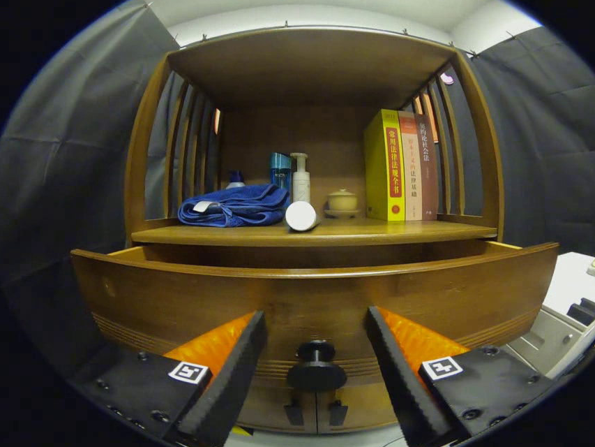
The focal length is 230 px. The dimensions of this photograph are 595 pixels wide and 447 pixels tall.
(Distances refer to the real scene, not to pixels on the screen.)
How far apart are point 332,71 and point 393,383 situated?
62.0 cm

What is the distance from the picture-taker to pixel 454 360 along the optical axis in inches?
2.32

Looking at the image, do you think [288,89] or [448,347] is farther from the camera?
[288,89]

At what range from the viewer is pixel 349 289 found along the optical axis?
14.5cm

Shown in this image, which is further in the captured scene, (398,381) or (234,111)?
(234,111)

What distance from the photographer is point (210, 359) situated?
8.6 cm

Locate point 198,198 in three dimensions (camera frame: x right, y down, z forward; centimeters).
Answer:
(-20.2, -5.9, 43.3)

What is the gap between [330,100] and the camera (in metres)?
0.591

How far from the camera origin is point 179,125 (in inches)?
17.39

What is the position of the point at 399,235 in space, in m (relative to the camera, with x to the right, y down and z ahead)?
(0.125, 0.016, 0.261)

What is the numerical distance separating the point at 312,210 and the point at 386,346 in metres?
0.227

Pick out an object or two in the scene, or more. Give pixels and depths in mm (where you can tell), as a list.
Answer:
- drawer knob (316,371)
- countertop (314,233): 291 mm

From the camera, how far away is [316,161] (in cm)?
64.9

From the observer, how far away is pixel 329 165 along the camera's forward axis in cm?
64.7

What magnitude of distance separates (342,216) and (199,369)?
53.5 cm

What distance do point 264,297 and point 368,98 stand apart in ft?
2.229

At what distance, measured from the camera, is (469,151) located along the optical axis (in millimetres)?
941

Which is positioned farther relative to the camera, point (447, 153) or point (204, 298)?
point (447, 153)
